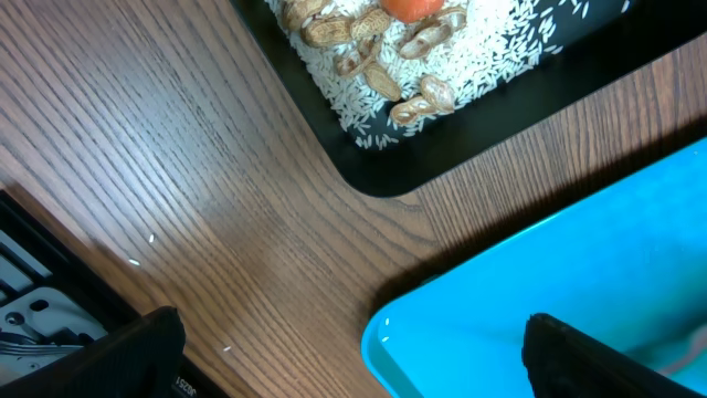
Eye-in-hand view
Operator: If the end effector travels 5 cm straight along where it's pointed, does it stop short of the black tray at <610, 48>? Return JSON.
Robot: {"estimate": true}
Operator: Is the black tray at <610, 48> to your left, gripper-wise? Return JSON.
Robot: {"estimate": false}
